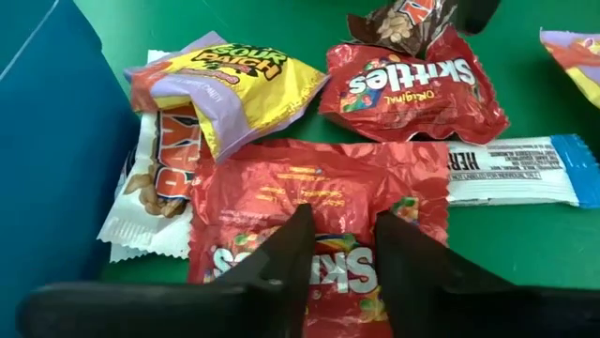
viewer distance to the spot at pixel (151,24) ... 7 inches
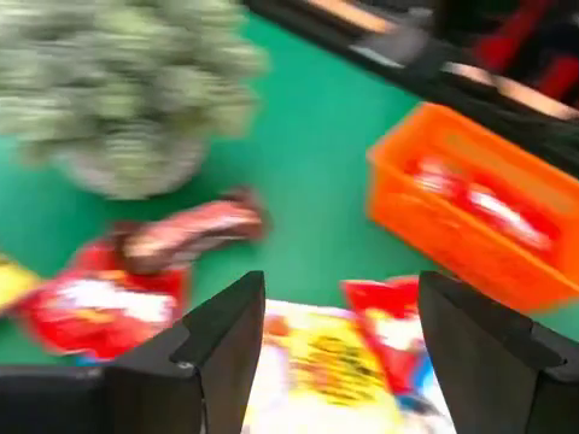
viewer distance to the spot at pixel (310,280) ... 10 inches
